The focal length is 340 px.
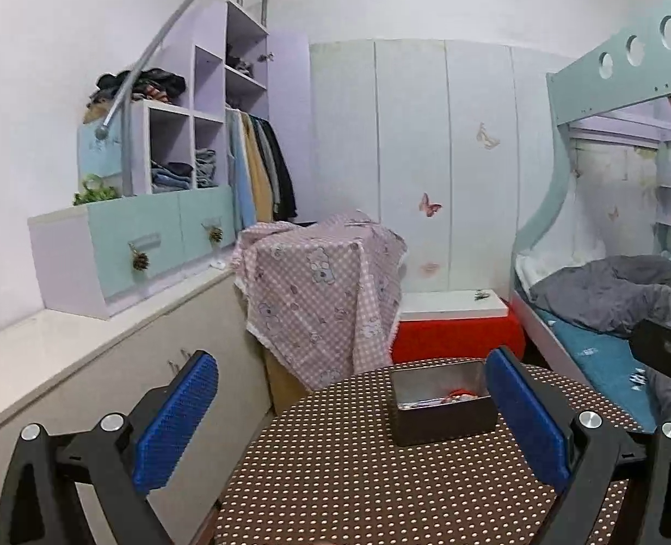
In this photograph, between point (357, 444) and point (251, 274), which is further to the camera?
point (251, 274)

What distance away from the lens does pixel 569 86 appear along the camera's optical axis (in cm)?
118.1

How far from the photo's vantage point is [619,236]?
4.958 feet

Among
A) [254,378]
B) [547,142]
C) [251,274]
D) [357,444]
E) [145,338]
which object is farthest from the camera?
[547,142]

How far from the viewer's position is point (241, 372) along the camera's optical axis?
1189 millimetres

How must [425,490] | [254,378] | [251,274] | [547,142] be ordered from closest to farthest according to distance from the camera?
1. [425,490]
2. [251,274]
3. [254,378]
4. [547,142]

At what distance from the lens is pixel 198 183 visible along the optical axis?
3.821ft

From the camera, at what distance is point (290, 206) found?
169.3 cm

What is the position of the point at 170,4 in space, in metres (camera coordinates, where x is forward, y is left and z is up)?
(1.154, 0.883, 1.363)

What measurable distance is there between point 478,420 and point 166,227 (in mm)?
955

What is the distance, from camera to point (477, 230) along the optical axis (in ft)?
5.690

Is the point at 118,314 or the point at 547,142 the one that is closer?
the point at 118,314

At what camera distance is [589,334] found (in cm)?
104.6

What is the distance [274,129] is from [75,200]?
1155 millimetres

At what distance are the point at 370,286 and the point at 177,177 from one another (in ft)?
2.455

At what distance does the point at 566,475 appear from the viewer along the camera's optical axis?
5.2 centimetres

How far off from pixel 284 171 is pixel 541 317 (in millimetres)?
1443

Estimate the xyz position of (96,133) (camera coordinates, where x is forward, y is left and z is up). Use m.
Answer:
(0.673, 0.648, 0.359)

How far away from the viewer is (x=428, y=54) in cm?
151.9

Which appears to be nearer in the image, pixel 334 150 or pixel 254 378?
pixel 254 378

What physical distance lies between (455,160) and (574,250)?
35.47 inches

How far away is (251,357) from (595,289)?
154.9 cm

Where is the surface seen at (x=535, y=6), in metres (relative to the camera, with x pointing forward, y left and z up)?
(1.273, -1.197, 1.612)
